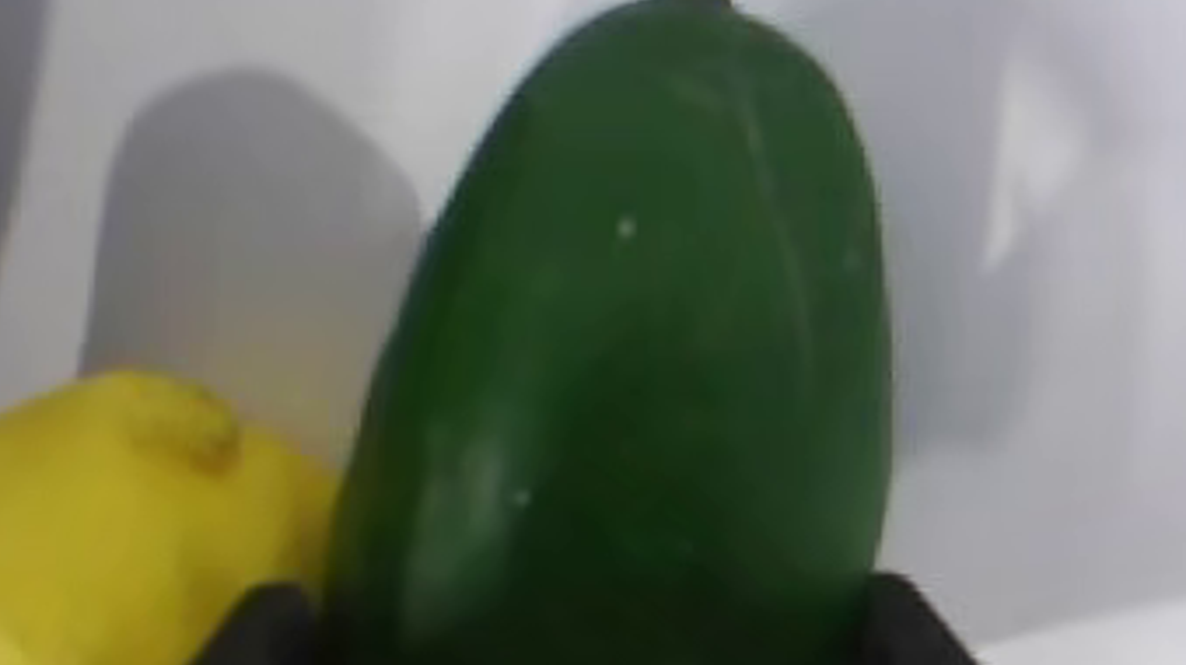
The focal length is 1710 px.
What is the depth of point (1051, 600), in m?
0.14
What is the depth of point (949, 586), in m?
0.14
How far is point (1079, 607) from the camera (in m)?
0.14
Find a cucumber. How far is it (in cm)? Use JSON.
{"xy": [617, 575], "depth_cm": 10.3}
